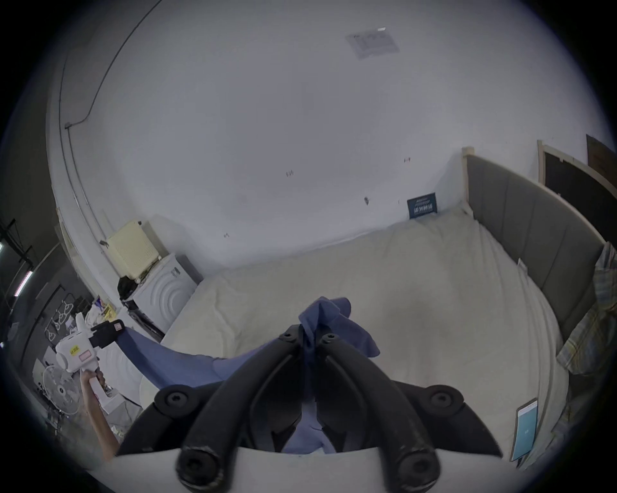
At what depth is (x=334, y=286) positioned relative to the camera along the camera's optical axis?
76.2cm

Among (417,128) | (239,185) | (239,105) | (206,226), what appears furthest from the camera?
(206,226)

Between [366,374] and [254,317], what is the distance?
0.825 m

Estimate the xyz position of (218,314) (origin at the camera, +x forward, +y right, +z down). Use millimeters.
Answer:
(907, -509, 384)

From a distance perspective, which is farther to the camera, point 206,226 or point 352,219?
point 206,226

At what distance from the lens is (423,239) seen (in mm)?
745

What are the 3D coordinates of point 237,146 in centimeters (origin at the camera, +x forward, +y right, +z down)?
(87.8, -39.6, -56.0)

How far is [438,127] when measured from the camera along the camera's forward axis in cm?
62.5

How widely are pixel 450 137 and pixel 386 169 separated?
0.410 metres

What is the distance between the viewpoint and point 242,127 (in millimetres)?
810

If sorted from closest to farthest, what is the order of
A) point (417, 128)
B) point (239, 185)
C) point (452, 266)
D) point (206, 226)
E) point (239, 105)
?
point (452, 266), point (417, 128), point (239, 105), point (239, 185), point (206, 226)

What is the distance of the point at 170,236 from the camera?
4.586ft

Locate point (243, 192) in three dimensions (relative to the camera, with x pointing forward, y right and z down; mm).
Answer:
(1037, -396, -331)

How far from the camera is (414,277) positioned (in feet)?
2.001

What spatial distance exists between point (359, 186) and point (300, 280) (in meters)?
0.569

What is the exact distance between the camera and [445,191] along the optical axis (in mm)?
796

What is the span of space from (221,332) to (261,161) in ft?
3.008

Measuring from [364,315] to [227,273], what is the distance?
1.092m

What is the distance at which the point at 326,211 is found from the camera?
1.016 metres

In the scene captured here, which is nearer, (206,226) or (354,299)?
(354,299)

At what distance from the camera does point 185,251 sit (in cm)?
146.1

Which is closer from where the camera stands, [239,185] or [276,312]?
[276,312]

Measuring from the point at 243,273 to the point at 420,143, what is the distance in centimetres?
131.0
